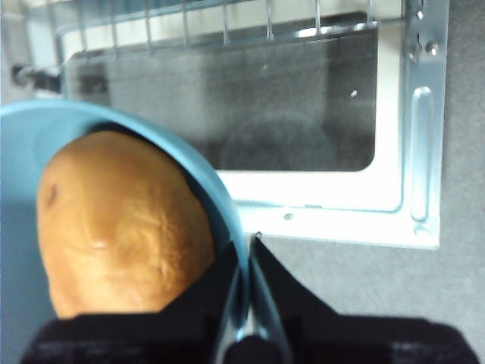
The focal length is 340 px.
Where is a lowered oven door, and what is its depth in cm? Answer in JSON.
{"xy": [408, 189], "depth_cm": 19.2}
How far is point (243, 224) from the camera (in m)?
0.234
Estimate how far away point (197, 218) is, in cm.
12.8
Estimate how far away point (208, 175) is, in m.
0.111
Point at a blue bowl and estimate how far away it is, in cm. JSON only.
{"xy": [31, 151], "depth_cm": 14.1}
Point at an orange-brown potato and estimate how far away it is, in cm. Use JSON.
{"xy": [120, 223], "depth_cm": 11.3}
